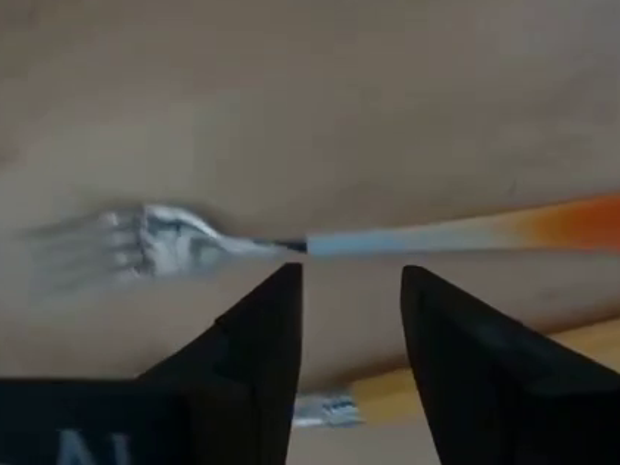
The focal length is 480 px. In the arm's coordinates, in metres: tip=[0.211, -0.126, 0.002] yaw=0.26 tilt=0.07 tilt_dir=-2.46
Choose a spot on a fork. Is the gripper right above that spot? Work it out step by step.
Fork: pixel (429, 233)
Spot straight below the gripper: (357, 245)
Offset right in the picture: about 0.020 m
Offset up in the picture: about 0.004 m
Picture right, in the arm's axes = (cos(yaw), sin(yaw)) = (cos(0.26), sin(0.26)) = (0.966, 0.257)
Picture up, in the arm's axes = (-sin(yaw), cos(yaw)) = (-0.257, 0.966)
Move = offset right * picture right + offset up * picture up = 0.020 * (0.966, 0.257) + 0.004 * (-0.257, 0.966) = (0.018, 0.009) m
New position = tip + move = (0.211, -0.126) + (0.018, 0.009) = (0.229, -0.117) m
Distance to move = sqrt(0.018^2 + 0.009^2) = 0.02012 m
Lined up (within 0.02 m)? 0.02012 >= 0.02, so no
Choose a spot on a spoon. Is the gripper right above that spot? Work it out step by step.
Spoon: pixel (606, 342)
Spot straight below the gripper: (357, 245)
Offset right in the picture: about 0.069 m
Offset up in the picture: about -0.026 m
Picture right, in the arm's axes = (cos(yaw), sin(yaw)) = (cos(0.26), sin(0.26)) = (0.966, 0.257)
Picture up, in the arm's axes = (-sin(yaw), cos(yaw)) = (-0.257, 0.966)
Move = offset right * picture right + offset up * picture up = 0.069 * (0.966, 0.257) + (-0.026) * (-0.257, 0.966) = (0.073, -0.007) m
New position = tip + move = (0.211, -0.126) + (0.073, -0.007) = (0.284, -0.133) m
Distance to move = sqrt(0.073^2 + (-0.007)^2) = 0.073 m
Lined up (within 0.02 m)? 0.073 >= 0.02, so no
